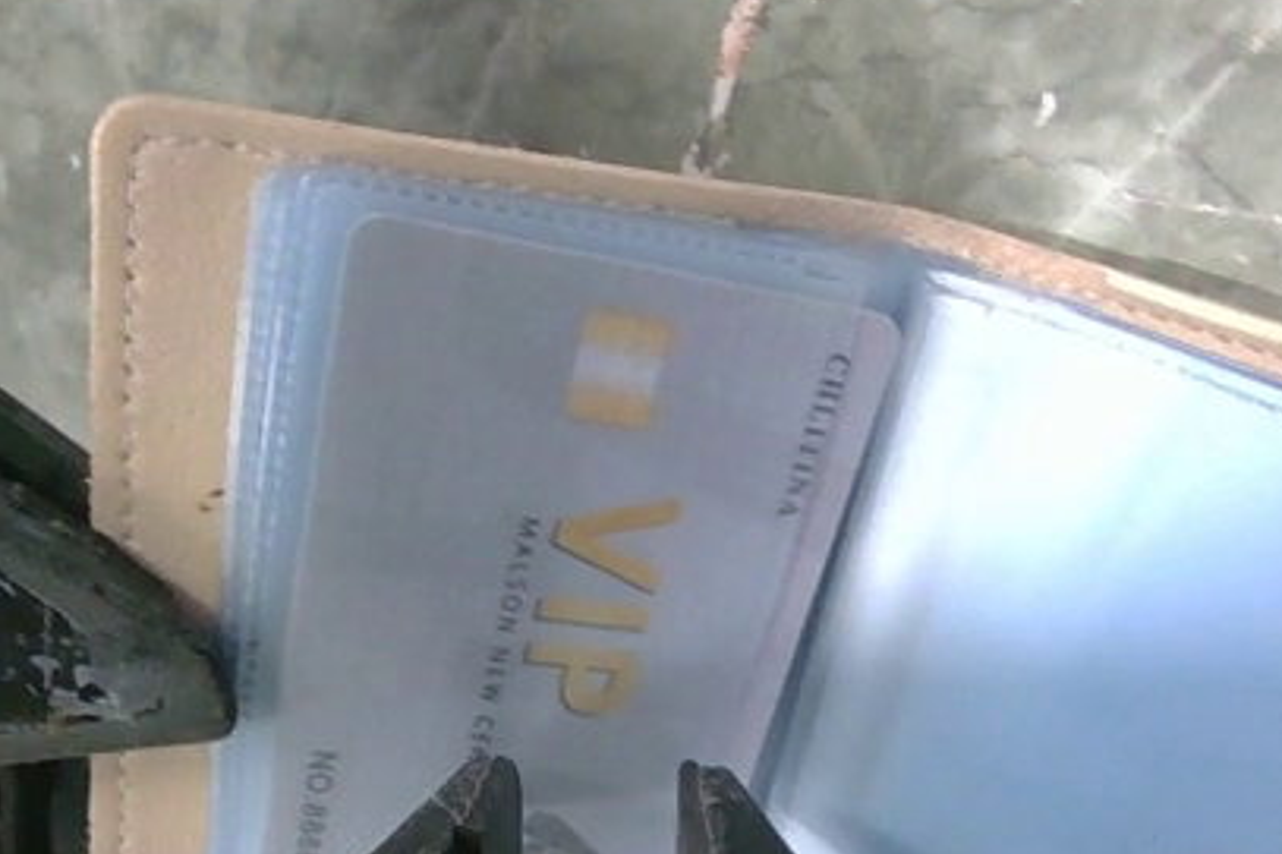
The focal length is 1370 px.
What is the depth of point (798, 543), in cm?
14.6
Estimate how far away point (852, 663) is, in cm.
15.0
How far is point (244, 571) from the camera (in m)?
0.14
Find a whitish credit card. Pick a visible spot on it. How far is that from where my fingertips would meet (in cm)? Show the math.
Where the fingertips would meet: pixel (595, 799), depth: about 14.9 cm
Whitish credit card: pixel (600, 414), depth: about 13.5 cm
Ahead = object depth - fingertip depth = 13.5 - 14.9 = -1.4 cm
Right of the fingertips: about 0.1 cm
Down from the fingertips: about -4.0 cm
Total distance = sqrt(ahead^2 + right^2 + down^2) = sqrt((-1.4)^2 + 0.1^2 + (-4.0)^2) = 4.2 cm
